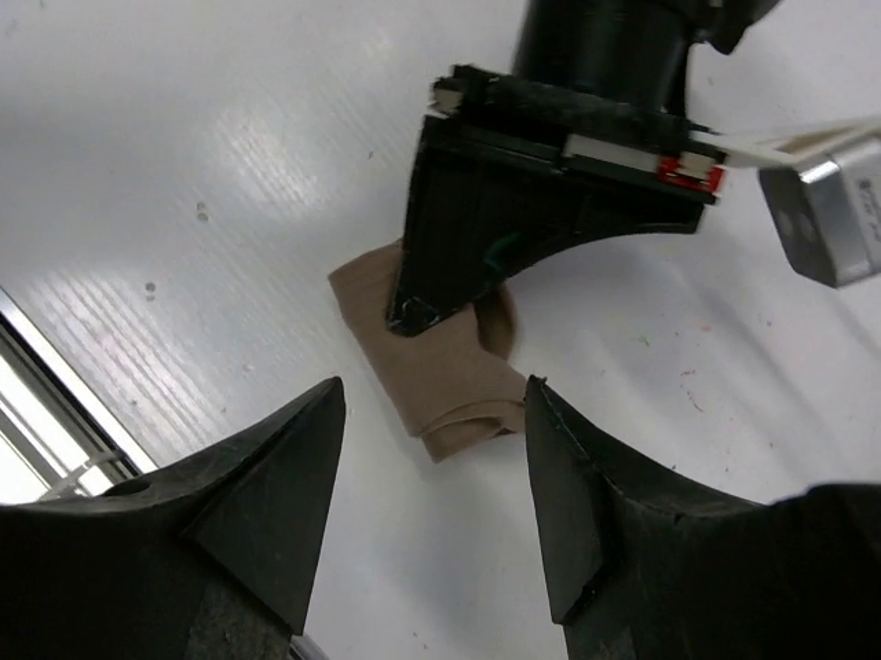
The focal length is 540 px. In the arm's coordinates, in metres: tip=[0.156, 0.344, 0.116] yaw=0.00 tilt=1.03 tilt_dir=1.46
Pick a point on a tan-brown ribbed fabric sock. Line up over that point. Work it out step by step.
Tan-brown ribbed fabric sock: pixel (450, 384)
Spot straight below the gripper: (405, 398)
Gap right in the picture ~ 0.017 m
Gap up in the picture ~ 0.006 m
Picture right, in the arm's axes = (cos(yaw), sin(yaw)) = (cos(0.00), sin(0.00)) = (1.000, 0.000)
Picture up, in the arm's axes = (-sin(yaw), cos(yaw)) = (0.000, 1.000)
Move = gap right * picture right + gap up * picture up = 0.017 * (1.000, 0.000) + 0.006 * (0.000, 1.000) = (0.017, 0.006) m
Target = tip + move = (0.156, 0.344) + (0.017, 0.006) = (0.173, 0.350) m
Length of the move = sqrt(0.017**2 + 0.006**2) = 0.018 m
Lined up before moving (within 0.02 m)? 0.018 < 0.02, so yes
